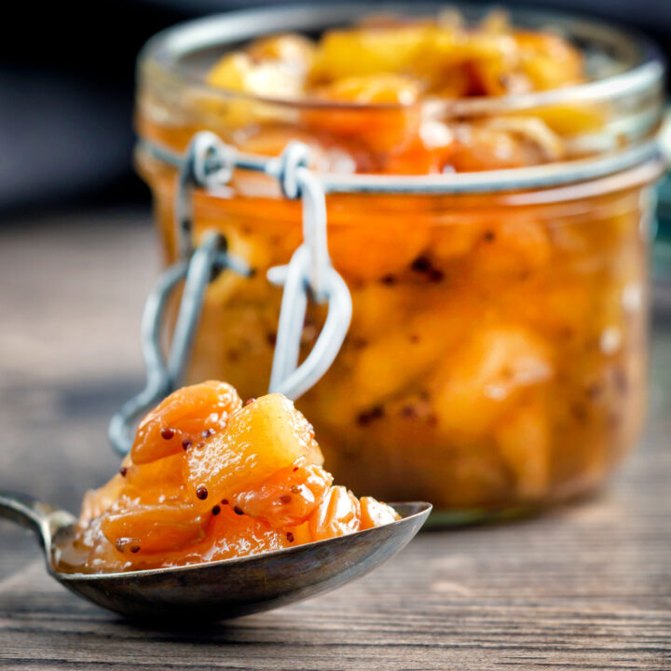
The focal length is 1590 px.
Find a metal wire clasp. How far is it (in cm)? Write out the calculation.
Pixel: (195, 283)
Edge pixels: (128, 451), (220, 141)
Apparent size = √((220 - 128)² + (451 - 141)²) = 323 px
Physical size ≈ 4.8 cm
Depth = focal length × physical size / apparent size = 1590 × 4.8 / 323 = 23.6 cm
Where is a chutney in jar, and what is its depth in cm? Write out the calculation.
Pixel: (432, 270)
Edge pixels: (268, 35), (608, 472)
Apparent size = √((608 - 268)² + (472 - 35)²) = 554 px
Physical size ≈ 8.4 cm
Depth = focal length × physical size / apparent size = 1590 × 8.4 / 554 = 24.1 cm
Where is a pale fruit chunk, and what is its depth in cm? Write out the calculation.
Pixel: (250, 449)
Edge pixels: (186, 486), (305, 418)
Apparent size = √((305 - 186)² + (486 - 418)²) = 137 px
Physical size ≈ 1.7 cm
Depth = focal length × physical size / apparent size = 1590 × 1.7 / 137 = 19.7 cm
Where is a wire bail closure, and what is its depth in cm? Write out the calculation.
Pixel: (214, 260)
Edge pixels: (125, 453), (304, 145)
Apparent size = √((304 - 125)² + (453 - 145)²) = 356 px
Physical size ≈ 5.1 cm
Depth = focal length × physical size / apparent size = 1590 × 5.1 / 356 = 22.8 cm
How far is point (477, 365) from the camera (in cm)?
23.7
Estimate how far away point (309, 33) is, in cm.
30.4
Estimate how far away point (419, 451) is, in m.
0.239
